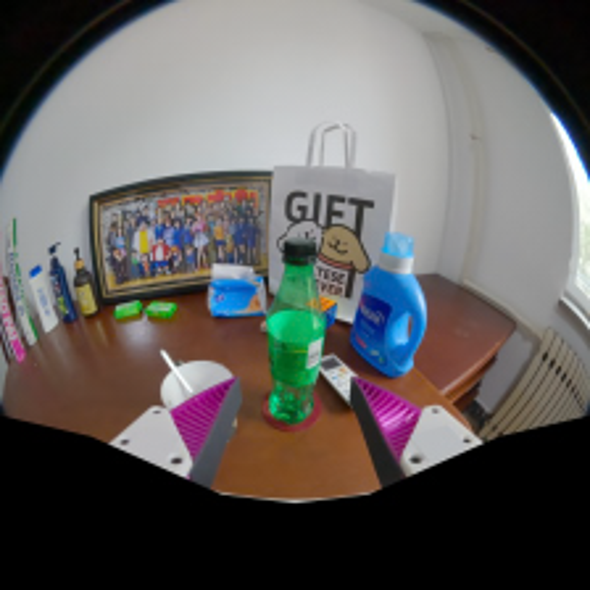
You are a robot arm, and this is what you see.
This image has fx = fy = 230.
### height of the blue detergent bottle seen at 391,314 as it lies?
23.2 cm

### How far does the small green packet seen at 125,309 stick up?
2.4 cm

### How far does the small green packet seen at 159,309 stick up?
2.5 cm

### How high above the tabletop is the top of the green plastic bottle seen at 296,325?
24.8 cm

